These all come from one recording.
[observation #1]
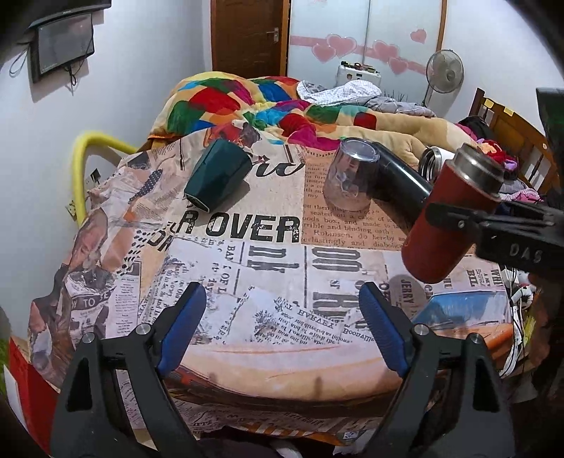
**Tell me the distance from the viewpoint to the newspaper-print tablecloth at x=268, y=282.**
0.230 m.

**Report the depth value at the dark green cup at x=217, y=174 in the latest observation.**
0.265 m.

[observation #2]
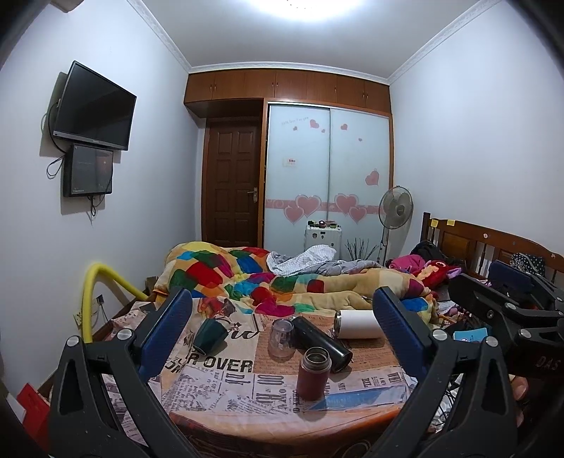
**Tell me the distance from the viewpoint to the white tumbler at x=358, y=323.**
0.517 m.

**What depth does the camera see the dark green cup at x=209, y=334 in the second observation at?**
0.478 m.

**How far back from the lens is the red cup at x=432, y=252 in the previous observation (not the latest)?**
0.153 m.

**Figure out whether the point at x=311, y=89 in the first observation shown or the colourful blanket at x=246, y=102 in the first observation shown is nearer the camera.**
The colourful blanket at x=246, y=102 in the first observation shown.

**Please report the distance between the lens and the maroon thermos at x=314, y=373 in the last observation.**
0.322 m.

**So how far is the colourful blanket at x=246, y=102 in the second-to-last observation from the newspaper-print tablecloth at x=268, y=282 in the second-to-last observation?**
0.727 m.

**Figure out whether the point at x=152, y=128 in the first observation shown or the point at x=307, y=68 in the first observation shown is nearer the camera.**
The point at x=152, y=128 in the first observation shown.

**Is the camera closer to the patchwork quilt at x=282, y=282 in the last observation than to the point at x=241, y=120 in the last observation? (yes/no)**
Yes.

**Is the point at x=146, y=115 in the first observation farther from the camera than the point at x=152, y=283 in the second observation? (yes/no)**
No.

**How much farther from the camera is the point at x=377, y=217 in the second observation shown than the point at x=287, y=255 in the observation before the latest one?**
2.183 m.

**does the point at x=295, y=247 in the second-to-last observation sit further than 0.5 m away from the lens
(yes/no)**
No.

